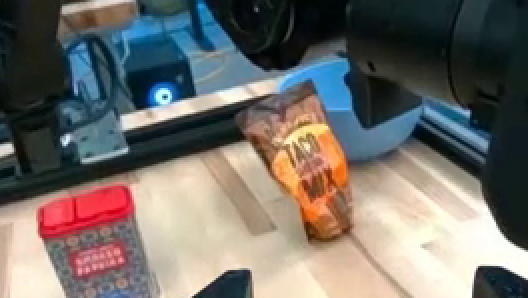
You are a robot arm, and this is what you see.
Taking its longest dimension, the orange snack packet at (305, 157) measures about 4.7 in.
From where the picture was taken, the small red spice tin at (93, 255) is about 17.9 in away.
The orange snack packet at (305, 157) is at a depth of 20.2 in.
